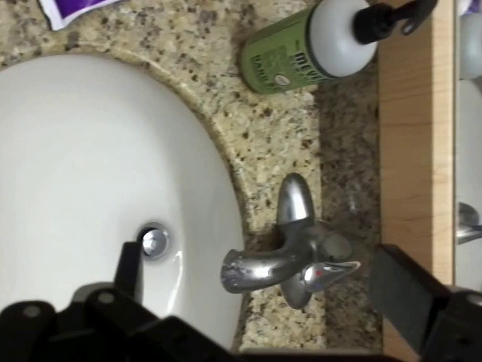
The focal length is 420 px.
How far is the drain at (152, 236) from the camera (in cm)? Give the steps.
Physical size ≈ 5.1 cm
Opposite edges: (148, 223), (160, 257)
Size in pixels = √((160 - 148)² + (257 - 223)²) = 36 px
Depth = focal length · physical size / size in pixels = 420 · 5.1 / 36 = 59.5 cm
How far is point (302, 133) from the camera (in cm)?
48.5
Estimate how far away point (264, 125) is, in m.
0.461
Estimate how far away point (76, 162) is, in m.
0.494
